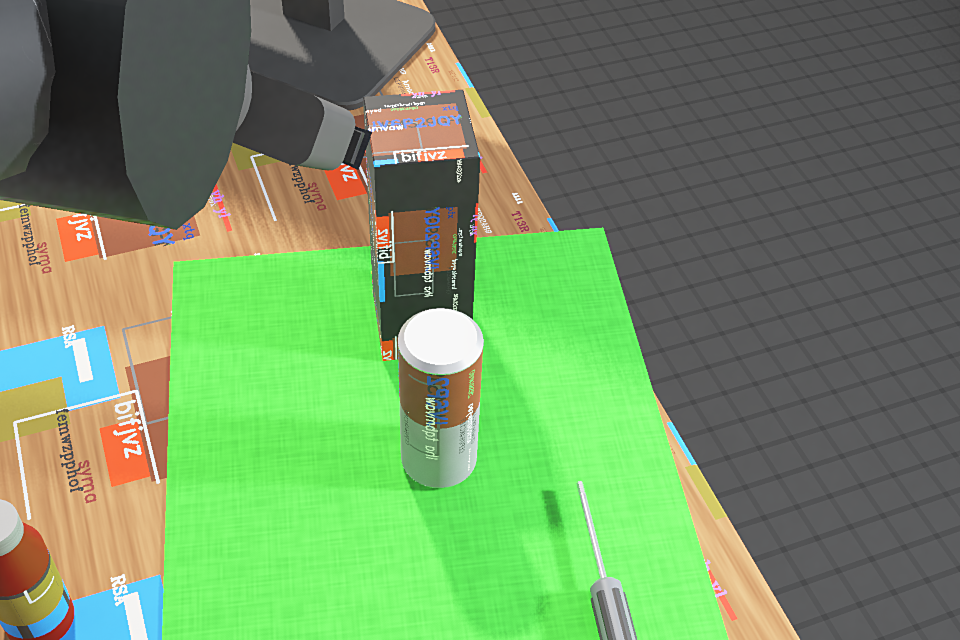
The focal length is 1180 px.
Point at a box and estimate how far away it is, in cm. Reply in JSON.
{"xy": [420, 207], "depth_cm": 77.4}
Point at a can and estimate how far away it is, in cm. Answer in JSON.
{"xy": [439, 396], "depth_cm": 73.3}
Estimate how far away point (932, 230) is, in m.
2.25
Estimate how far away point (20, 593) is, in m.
0.68
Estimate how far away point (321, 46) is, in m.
1.13
